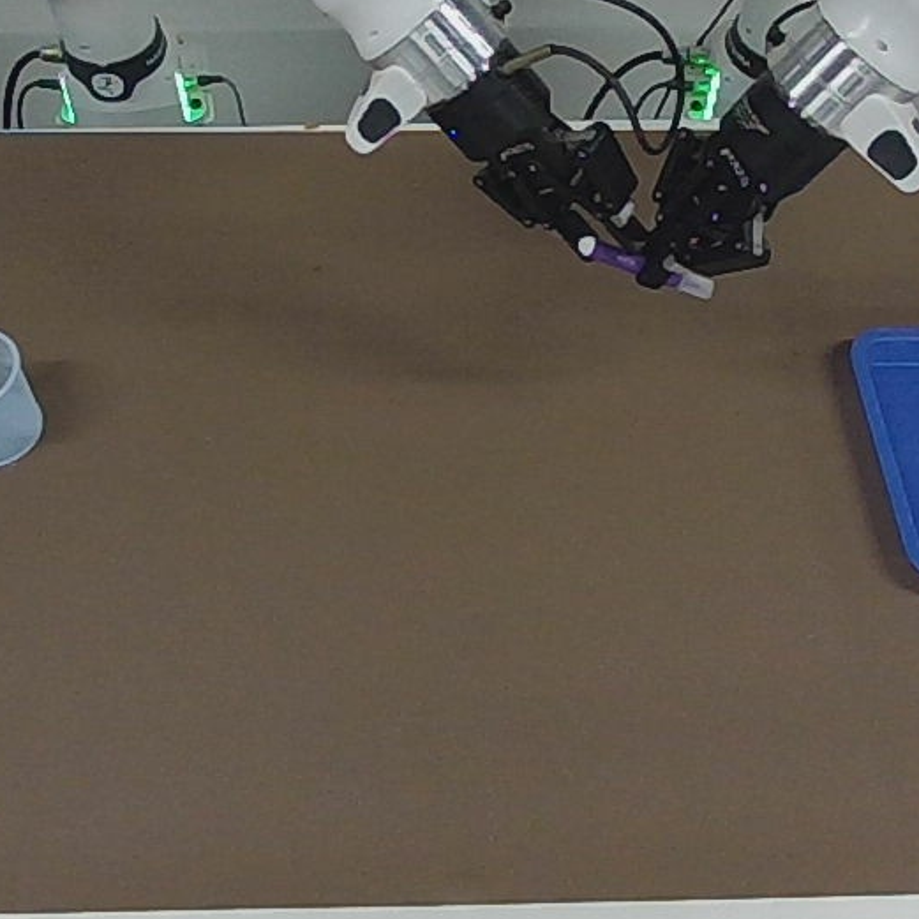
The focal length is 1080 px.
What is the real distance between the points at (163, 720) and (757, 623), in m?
0.493
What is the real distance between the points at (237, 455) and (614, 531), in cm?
34.9
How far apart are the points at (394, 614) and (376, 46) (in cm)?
47.1
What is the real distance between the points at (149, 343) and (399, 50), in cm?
49.6
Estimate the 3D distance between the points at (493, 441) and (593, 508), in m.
0.112
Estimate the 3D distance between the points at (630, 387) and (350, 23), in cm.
49.3
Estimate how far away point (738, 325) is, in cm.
108.7
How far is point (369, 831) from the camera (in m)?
0.812
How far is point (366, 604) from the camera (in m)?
0.917
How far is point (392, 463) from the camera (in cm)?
99.2
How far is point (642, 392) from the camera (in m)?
1.043
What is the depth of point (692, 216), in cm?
76.6
